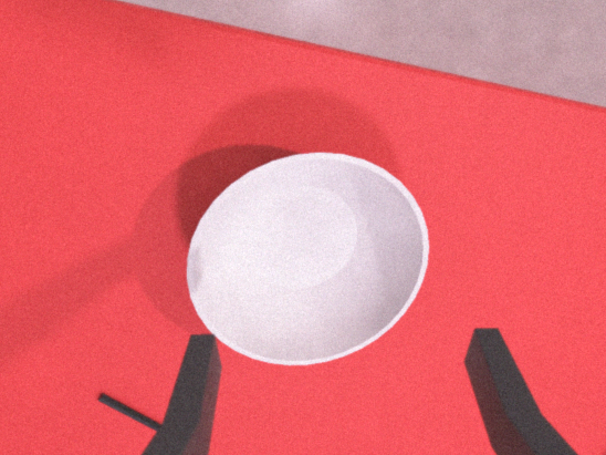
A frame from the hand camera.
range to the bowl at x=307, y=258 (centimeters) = 28.0
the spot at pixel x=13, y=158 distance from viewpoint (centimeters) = 23.1
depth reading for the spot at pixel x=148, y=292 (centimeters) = 27.6
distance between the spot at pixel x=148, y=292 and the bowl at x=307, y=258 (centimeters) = 9.6
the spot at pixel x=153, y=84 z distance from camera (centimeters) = 22.7
